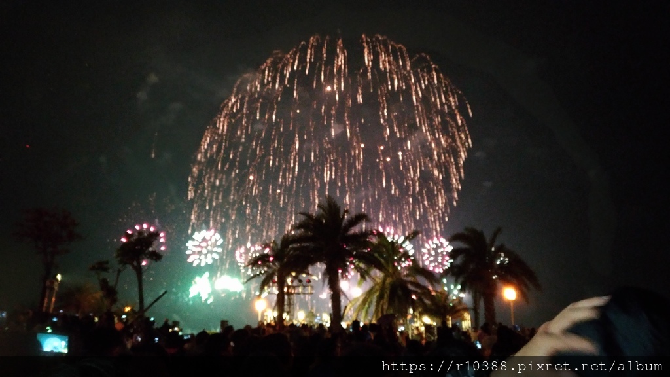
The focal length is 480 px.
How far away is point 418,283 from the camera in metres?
28.1

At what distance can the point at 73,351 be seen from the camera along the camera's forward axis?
602 centimetres

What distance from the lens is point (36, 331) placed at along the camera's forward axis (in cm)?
948

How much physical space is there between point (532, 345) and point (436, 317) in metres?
33.9

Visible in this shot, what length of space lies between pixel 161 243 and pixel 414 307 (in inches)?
642

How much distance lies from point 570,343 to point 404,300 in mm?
25912

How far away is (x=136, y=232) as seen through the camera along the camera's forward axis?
28.8 m

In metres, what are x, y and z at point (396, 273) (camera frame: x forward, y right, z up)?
(28.36, 3.68, -5.08)

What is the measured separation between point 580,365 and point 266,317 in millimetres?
40649

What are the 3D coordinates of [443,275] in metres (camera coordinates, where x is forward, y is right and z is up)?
(29.94, 6.84, -5.44)

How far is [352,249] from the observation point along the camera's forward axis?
2419 centimetres

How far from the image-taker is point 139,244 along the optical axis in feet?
91.3

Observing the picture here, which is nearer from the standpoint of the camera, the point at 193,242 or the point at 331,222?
the point at 331,222

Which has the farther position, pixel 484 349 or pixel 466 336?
pixel 466 336

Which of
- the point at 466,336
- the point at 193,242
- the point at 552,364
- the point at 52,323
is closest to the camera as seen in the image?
the point at 552,364

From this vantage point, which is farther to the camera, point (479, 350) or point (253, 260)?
point (253, 260)

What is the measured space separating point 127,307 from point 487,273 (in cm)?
2974

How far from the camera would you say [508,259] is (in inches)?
1128

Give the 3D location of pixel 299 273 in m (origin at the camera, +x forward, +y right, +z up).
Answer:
(26.53, -1.98, -4.75)

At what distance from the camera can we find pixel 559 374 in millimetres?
1296

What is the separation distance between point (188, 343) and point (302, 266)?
15830 millimetres

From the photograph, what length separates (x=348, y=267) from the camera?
2444 centimetres

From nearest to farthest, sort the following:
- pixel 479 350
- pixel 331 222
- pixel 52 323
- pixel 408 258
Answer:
pixel 479 350 < pixel 52 323 < pixel 331 222 < pixel 408 258
